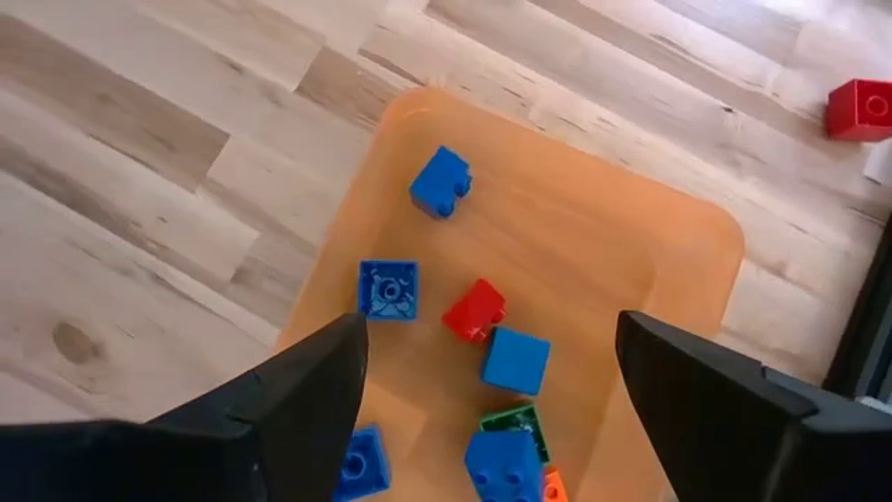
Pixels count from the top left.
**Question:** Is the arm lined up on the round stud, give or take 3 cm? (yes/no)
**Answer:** no

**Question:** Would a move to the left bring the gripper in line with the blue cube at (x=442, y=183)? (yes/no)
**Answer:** yes

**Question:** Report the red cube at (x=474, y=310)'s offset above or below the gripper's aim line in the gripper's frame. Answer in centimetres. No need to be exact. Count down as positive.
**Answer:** 6

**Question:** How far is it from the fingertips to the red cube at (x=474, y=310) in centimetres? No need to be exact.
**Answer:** 14

